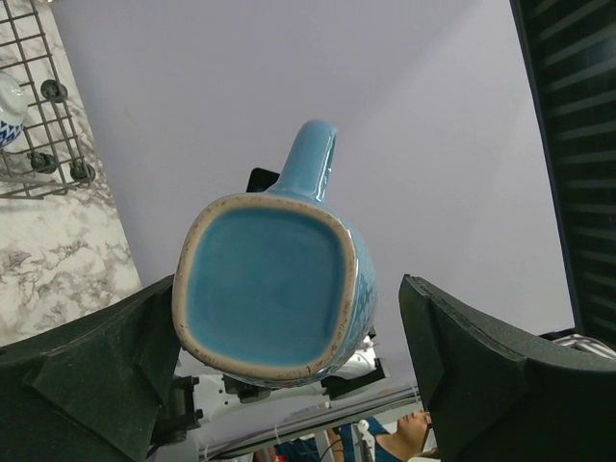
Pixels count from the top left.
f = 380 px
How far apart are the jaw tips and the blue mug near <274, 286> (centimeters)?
~4.5 cm

